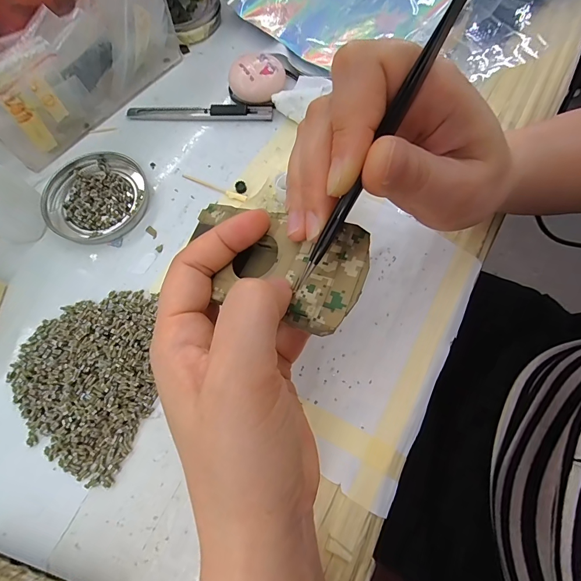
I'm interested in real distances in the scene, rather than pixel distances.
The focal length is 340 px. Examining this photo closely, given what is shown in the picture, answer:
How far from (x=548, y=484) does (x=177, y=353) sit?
286mm

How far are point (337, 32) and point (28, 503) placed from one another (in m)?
0.432

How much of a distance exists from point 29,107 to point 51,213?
7.7 cm

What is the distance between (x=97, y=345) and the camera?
0.747ft

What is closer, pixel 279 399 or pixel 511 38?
pixel 279 399

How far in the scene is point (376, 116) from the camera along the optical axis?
0.378 ft

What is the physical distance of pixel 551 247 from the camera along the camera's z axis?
1.483 ft

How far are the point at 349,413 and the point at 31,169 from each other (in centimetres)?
31.4

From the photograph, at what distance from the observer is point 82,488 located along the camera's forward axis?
0.672 ft

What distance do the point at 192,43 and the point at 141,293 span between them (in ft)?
0.853

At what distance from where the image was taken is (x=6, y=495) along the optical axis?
20.4cm

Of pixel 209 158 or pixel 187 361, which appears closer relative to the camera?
pixel 187 361

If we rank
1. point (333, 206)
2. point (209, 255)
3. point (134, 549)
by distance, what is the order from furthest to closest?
point (134, 549) > point (209, 255) > point (333, 206)

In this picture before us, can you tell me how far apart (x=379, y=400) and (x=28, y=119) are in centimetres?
32.5

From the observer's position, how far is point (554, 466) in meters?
0.253

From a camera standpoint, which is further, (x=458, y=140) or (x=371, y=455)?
(x=371, y=455)

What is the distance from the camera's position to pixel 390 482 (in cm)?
20.5

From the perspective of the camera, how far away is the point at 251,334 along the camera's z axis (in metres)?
0.109

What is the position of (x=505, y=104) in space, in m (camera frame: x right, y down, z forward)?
(0.180, -0.156, 0.289)

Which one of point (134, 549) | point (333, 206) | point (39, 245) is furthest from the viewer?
point (39, 245)

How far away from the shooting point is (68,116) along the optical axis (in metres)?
0.281

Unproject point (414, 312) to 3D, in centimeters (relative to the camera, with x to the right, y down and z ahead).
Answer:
(8.6, 1.5, 23.9)

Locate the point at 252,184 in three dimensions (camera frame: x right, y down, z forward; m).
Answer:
(-0.030, -0.086, 0.279)
